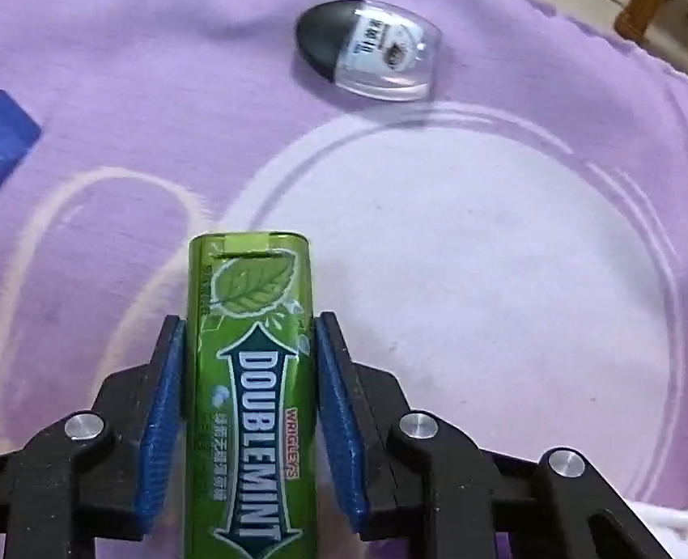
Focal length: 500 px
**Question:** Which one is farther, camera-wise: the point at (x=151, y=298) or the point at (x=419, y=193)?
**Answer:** The point at (x=419, y=193)

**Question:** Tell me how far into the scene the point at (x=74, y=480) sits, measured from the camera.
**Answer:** 6.5 centimetres

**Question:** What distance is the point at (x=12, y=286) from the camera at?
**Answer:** 12.5 centimetres

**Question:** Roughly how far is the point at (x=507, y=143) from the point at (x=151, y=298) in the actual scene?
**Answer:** 12.4 centimetres

